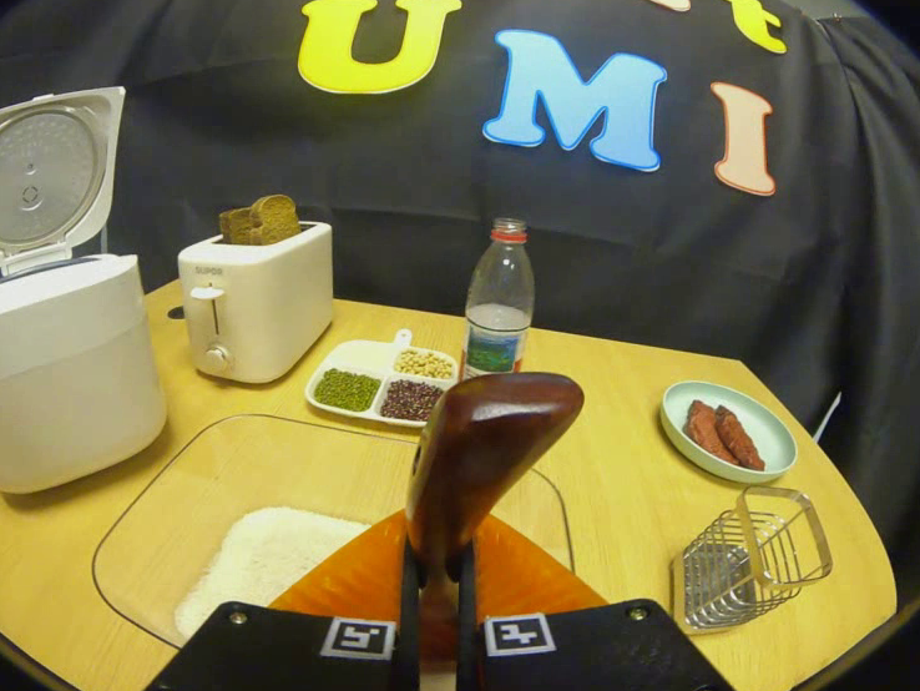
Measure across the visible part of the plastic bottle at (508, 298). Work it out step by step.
Actual span ≈ 5.9 cm
Edge pixels: (467, 297), (534, 300)
Apparent span = √((534 − 467)² + (300 − 297)²) = 67 px
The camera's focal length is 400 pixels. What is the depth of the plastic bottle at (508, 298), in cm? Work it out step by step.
Distance = focal length × actual span / apparent span = 400 × 5.9 / 67 = 35.2 cm
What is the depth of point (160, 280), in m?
0.780
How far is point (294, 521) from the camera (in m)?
0.248
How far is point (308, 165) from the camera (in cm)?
65.9
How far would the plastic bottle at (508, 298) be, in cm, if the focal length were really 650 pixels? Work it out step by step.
Distance = focal length × actual span / apparent span = 650 × 5.9 / 67 = 57.2 cm
